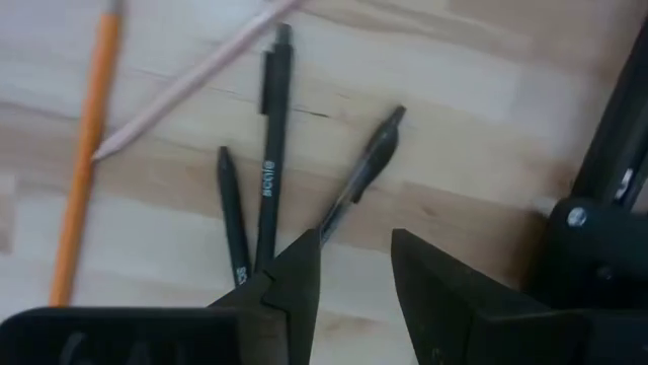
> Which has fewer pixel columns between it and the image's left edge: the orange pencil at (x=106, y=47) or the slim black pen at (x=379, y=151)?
The orange pencil
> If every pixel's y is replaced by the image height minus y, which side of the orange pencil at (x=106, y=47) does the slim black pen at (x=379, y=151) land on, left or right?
Right
